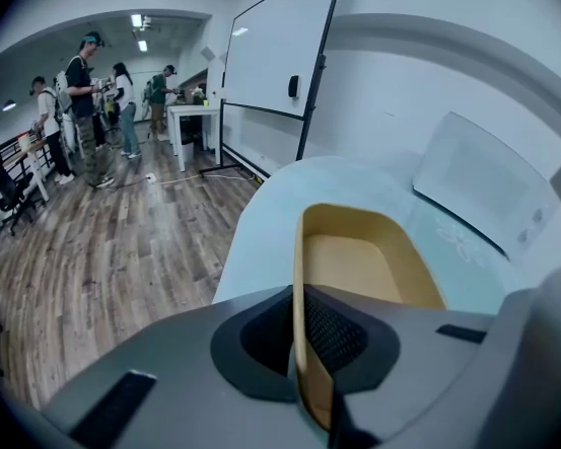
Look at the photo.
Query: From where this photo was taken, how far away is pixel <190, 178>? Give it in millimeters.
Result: Its depth is about 1642 mm.
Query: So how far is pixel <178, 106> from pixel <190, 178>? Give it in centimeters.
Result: It comes to 109.6 cm.
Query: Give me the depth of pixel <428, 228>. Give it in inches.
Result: It's about 9.2 in away.
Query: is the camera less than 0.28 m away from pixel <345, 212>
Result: Yes.
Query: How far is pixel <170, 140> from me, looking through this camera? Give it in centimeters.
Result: Its depth is about 238.8 cm.
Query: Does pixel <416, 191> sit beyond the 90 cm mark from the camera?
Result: No.
